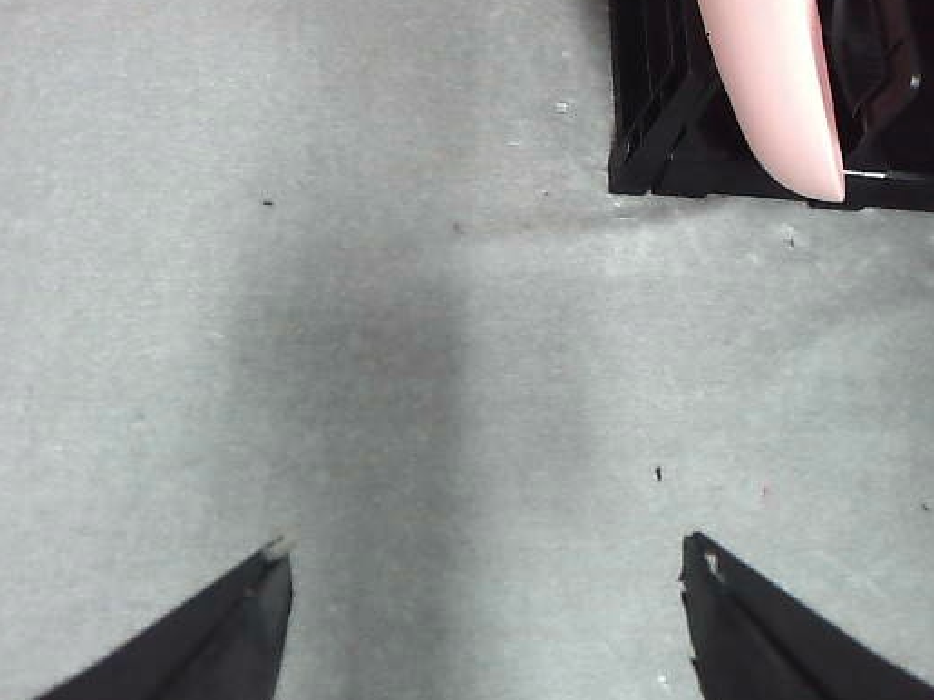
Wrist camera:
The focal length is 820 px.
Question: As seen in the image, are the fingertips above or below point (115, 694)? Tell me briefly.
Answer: In the image, the fingertips are above point (115, 694).

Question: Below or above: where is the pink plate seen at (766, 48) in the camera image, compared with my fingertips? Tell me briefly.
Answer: In the camera image, the pink plate seen at (766, 48) is above the fingertips.

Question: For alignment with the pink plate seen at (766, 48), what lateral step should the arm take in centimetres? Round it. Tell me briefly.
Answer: Should be 7 centimetres to the right.

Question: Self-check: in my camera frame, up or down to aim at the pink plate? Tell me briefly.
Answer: Shift up, then it points at the pink plate.

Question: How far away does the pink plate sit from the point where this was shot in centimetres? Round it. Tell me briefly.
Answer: About 22 centimetres.

